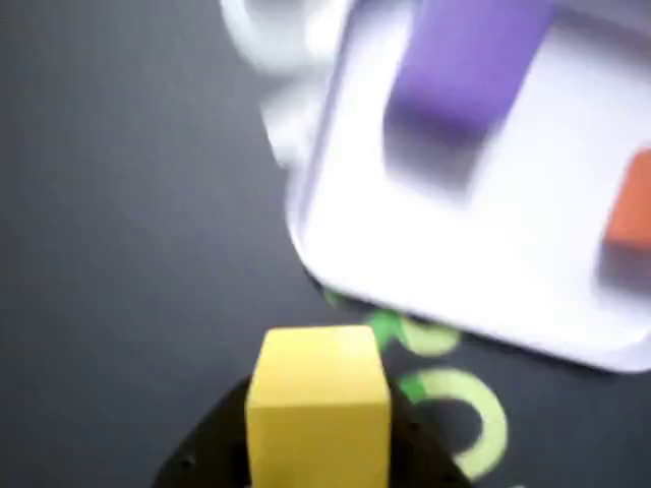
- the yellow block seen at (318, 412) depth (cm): 7.6
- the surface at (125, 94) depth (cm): 12.7
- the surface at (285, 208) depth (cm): 12.8
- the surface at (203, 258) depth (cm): 13.3
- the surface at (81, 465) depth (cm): 14.7
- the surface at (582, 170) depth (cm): 11.9
